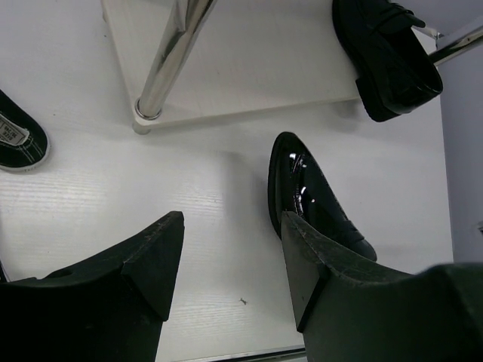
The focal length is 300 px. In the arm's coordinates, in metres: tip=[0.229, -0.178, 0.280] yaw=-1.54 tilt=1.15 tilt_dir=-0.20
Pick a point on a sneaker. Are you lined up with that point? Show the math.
Sneaker: pixel (24, 141)
Spot straight below the gripper: (148, 236)
Error right in the picture ~ -0.131 m
Error up in the picture ~ 0.087 m
Picture right, in the arm's axes = (cos(yaw), sin(yaw)) = (cos(-1.54), sin(-1.54)) = (0.031, -1.000)
Picture up, in the arm's axes = (-sin(yaw), cos(yaw)) = (1.000, 0.031)
Move = error right * picture right + error up * picture up = -0.131 * (0.031, -1.000) + 0.087 * (1.000, 0.031) = (0.083, 0.134) m
Goal = tip + move = (0.229, -0.178) + (0.083, 0.134) = (0.312, -0.044) m
Length of the move = sqrt(0.083**2 + 0.134**2) = 0.158 m
Lined up (within 0.02 m)? 0.158 >= 0.02, so no
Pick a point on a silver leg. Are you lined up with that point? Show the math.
Silver leg: pixel (189, 15)
Spot straight below the gripper: (148, 236)
Error right in the picture ~ -0.019 m, after correcting for the viewing angle (in raw pixels, the point is right of the landing spot)
Error up in the picture ~ 0.133 m
Picture right, in the arm's axes = (cos(yaw), sin(yaw)) = (cos(-1.54), sin(-1.54)) = (0.031, -1.000)
Picture up, in the arm's axes = (-sin(yaw), cos(yaw)) = (1.000, 0.031)
Move = error right * picture right + error up * picture up = -0.019 * (0.031, -1.000) + 0.133 * (1.000, 0.031) = (0.132, 0.023) m
Goal = tip + move = (0.229, -0.178) + (0.132, 0.023) = (0.361, -0.155) m
Length of the move = sqrt(0.132**2 + 0.023**2) = 0.134 m
Lined up (within 0.02 m)? 0.134 >= 0.02, so no
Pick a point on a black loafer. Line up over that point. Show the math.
Black loafer: pixel (400, 78)
Spot straight below the gripper: (148, 236)
Error right in the picture ~ 0.335 m
Error up in the picture ~ 0.234 m
Picture right, in the arm's axes = (cos(yaw), sin(yaw)) = (cos(-1.54), sin(-1.54)) = (0.031, -1.000)
Picture up, in the arm's axes = (-sin(yaw), cos(yaw)) = (1.000, 0.031)
Move = error right * picture right + error up * picture up = 0.335 * (0.031, -1.000) + 0.234 * (1.000, 0.031) = (0.244, -0.328) m
Goal = tip + move = (0.229, -0.178) + (0.244, -0.328) = (0.473, -0.506) m
Length of the move = sqrt(0.244**2 + (-0.328)**2) = 0.409 m
Lined up to begin with (within 0.02 m)? 0.409 >= 0.02, so no
